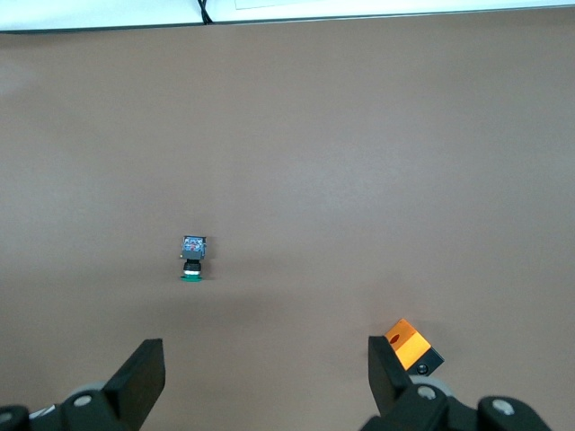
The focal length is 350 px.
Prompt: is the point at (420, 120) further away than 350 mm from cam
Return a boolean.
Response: True

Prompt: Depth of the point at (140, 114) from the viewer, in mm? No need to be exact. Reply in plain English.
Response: Relative to the camera, the point at (140, 114) sits at a depth of 625 mm.

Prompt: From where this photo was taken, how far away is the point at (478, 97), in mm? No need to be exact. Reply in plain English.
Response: From where the picture was taken, the point at (478, 97) is about 617 mm away.

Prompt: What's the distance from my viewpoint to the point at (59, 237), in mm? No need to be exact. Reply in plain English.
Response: The point at (59, 237) is at a depth of 627 mm.

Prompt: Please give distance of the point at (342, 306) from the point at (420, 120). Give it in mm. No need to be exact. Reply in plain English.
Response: The point at (342, 306) and the point at (420, 120) are 360 mm apart.

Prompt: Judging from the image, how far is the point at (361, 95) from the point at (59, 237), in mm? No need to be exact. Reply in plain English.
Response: A straight line from the point at (361, 95) to the point at (59, 237) would be 603 mm long.

